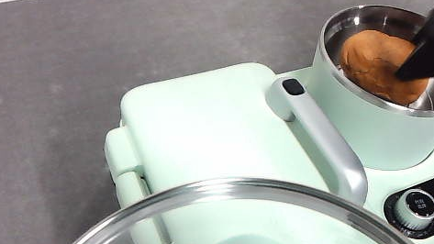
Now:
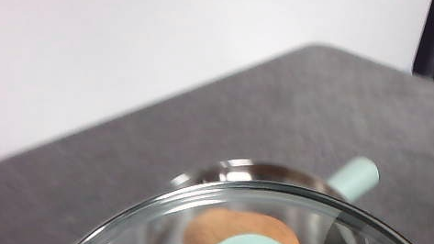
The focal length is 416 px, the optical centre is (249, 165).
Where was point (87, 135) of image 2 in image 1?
out of view
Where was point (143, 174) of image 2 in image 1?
[297, 16]
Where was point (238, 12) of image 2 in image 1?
out of view
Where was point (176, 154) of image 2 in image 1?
[326, 8]
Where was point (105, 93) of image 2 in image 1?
out of view
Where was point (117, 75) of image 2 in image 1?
out of view
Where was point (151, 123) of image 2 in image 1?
out of view
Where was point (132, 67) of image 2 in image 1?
out of view
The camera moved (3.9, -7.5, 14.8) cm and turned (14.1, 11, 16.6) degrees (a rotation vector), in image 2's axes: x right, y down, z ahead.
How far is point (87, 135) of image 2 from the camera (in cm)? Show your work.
In image 1: out of view, so can't triangulate
Estimated depth ~ 61.5 cm
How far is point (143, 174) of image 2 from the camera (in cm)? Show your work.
In image 1: (297, 16)
Lens distortion: small
Without the rotation = (297, 16) rotated by (-14.1, -11, -16.6) degrees = (189, 127)
Shift in y = 127 - 174 = -47 px
Pixels from centre = 127 - 165 = -38 px
Depth = (focal length * move down - pixels from centre * move ahead) / shift = (416 * (-7.5) - (-38) * 14.8) / (-47) = (-3120 - (-562.4)) / (-47) = -2557.6 / (-47) = 54.4 cm
